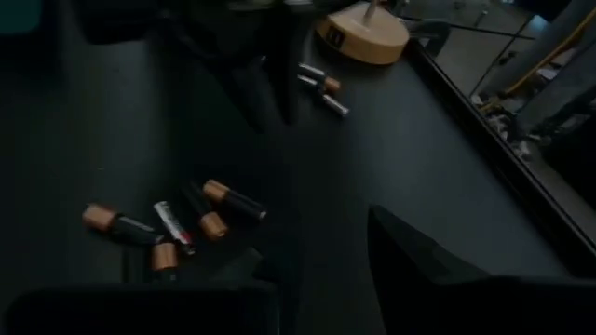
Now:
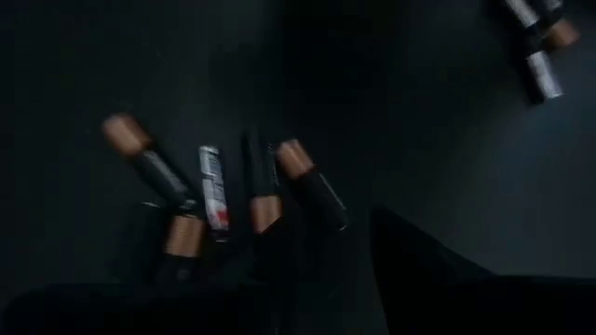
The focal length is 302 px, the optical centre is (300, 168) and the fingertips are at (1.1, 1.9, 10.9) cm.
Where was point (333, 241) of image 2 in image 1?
[263, 227]
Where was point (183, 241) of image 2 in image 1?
[165, 257]
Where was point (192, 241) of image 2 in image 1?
[170, 257]
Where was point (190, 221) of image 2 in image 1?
[164, 245]
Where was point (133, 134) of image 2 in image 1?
[106, 211]
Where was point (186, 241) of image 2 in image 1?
[167, 256]
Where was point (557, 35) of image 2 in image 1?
[329, 85]
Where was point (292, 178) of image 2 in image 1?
[219, 201]
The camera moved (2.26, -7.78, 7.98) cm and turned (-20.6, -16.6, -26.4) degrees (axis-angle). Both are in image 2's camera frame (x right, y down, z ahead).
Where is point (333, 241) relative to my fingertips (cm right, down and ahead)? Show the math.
In image 1: (263, 227)
Lens distortion: small
With the camera's turn undone = (263, 227) rotated by (20.6, 16.6, 26.4) degrees = (352, 118)
Shift in y = 118 − 241 = -123 px
Pixels from centre = 118 − 168 = -50 px
Depth = (focal length × move down − pixels from centre × move ahead) ÷ shift = (302 × (-7.78) − (-50) × 7.98) ÷ (-123) = (-2349.56 − (-399)) ÷ (-123) = -1950.56 ÷ (-123) = 15.9 cm
Right of the camera = (x − centre x) × depth ÷ focal length = (333 − 300) × 15.9 ÷ 302 = 1.7 cm
Down from the camera = (y − centre y) × depth ÷ focal length = (241 − 168) × 15.9 ÷ 302 = 3.8 cm
From the fingertips = (right, down, depth) − fingertips = (1.7, 3.8, 15.9) − (1.1, 1.9, 10.9) = (0.6, 1.9, 5.0) cm
Is that point where the fingertips would close? no
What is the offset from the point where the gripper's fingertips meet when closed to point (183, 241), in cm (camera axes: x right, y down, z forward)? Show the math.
In image 1: (165, 257)
Lens distortion: small
With the camera's turn undone = (165, 257) rotated by (20.6, 16.6, 26.4) degrees = (260, 103)
Shift in y = 103 − 241 = -138 px
Pixels from centre = 103 − 168 = -65 px
Depth = (focal length × move down − pixels from centre × move ahead) ÷ shift = (302 × (-7.78) − (-65) × 7.98) ÷ (-138) = (-2349.56 − (-518.7)) ÷ (-138) = -1830.86 ÷ (-138) = 13.3 cm
Right of the camera = (x − centre x) × depth ÷ focal length = (183 − 300) × 13.3 ÷ 302 = -5.2 cm
Down from the camera = (y − centre y) × depth ÷ focal length = (241 − 168) × 13.3 ÷ 302 = 3.2 cm
From the fingertips = (right, down, depth) − fingertips = (-5.2, 3.2, 13.3) − (1.1, 1.9, 10.9) = (-6.3, 1.3, 2.4) cm
Is that point where the fingertips would close? no
